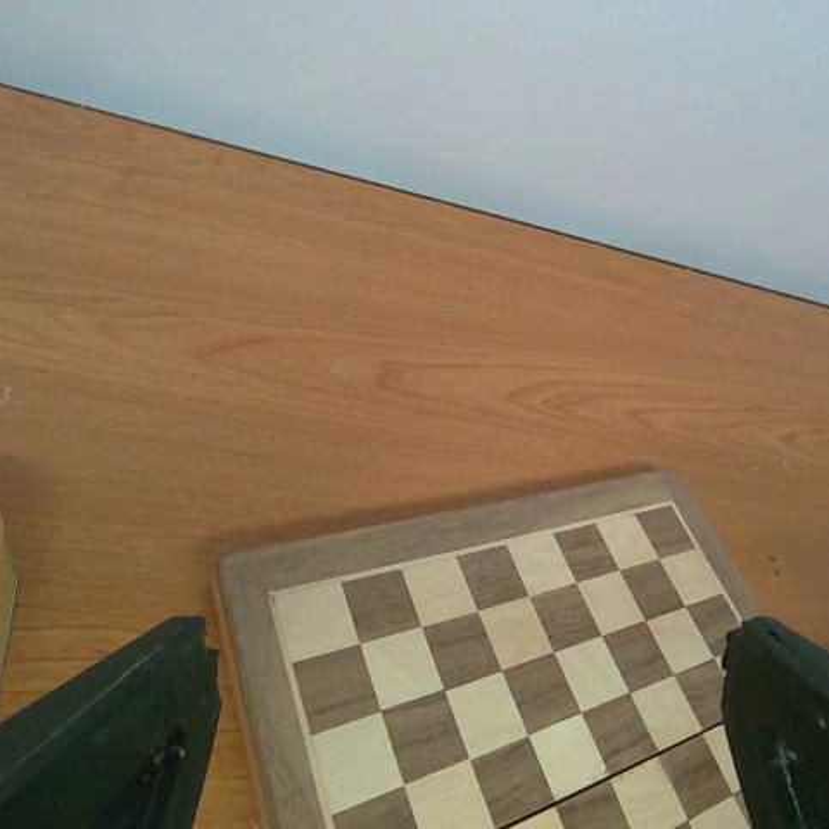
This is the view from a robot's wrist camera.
With depth held fixed, what translation aligns the gripper with the board seen at (496, 664)?
A) right: 1 centimetre, down: 17 centimetres
B) right: 1 centimetre, up: 17 centimetres
A)
For this image, determine the depth of the board seen at (496, 664).
A) 31 centimetres
B) 54 centimetres
C) 18 centimetres
D) 11 centimetres
A)
